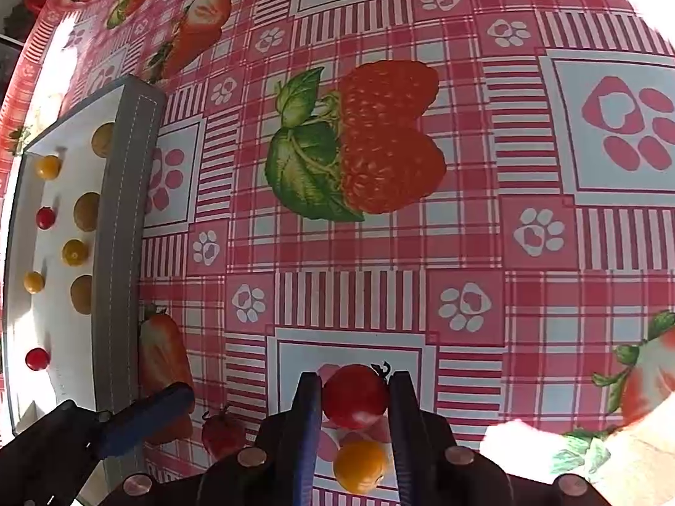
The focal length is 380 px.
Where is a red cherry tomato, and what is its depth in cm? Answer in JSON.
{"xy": [355, 395], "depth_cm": 11.5}
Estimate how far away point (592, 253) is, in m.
0.120
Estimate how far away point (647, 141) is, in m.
0.109
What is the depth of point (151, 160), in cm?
20.6
